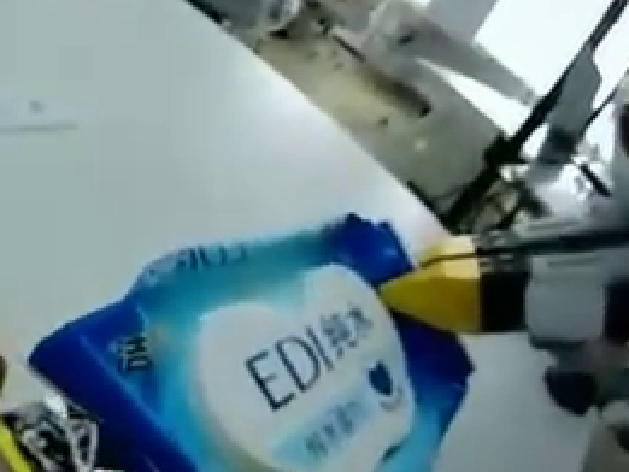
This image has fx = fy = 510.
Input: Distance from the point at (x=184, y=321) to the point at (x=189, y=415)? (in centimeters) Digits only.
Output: 2.7
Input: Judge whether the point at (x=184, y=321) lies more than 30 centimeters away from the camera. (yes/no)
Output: no
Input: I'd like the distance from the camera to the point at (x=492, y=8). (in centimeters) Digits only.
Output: 383.1
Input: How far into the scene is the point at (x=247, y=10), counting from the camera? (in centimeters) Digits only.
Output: 252.5
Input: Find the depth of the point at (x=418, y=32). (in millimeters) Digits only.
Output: 4161
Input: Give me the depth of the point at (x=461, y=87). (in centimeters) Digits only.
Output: 216.7
